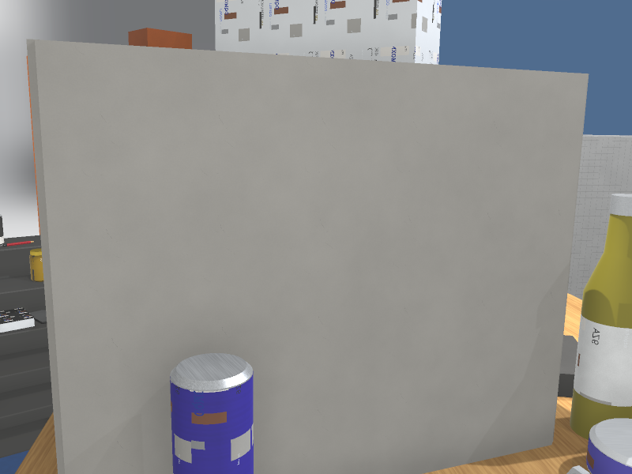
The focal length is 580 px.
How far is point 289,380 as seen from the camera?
0.43 metres

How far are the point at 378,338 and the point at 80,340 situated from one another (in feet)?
0.71

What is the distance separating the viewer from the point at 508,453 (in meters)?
0.53

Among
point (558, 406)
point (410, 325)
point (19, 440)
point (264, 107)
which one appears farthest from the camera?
point (19, 440)

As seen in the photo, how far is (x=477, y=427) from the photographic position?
0.51 metres

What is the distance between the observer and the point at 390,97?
16.62 inches

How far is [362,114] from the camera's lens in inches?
16.39

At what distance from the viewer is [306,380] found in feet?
1.44

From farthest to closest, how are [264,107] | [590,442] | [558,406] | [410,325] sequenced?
1. [558,406]
2. [590,442]
3. [410,325]
4. [264,107]

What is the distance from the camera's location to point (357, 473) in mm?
470

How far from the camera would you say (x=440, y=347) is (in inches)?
18.79

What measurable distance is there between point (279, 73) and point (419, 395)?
0.28m

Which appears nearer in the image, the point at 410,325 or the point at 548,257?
the point at 410,325

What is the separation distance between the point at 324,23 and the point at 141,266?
0.25 m

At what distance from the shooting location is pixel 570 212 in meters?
0.50

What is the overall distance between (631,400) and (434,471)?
198 mm

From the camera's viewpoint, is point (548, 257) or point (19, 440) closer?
point (548, 257)

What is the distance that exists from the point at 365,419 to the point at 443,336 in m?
0.09

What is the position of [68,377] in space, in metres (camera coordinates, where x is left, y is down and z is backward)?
(0.160, 0.090, -0.376)

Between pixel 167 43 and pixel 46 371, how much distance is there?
7.185 feet

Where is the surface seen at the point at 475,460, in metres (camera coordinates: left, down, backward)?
(-0.140, 0.197, -0.512)

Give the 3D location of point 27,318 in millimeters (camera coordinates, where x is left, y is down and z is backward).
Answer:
(1047, 296, -2111)
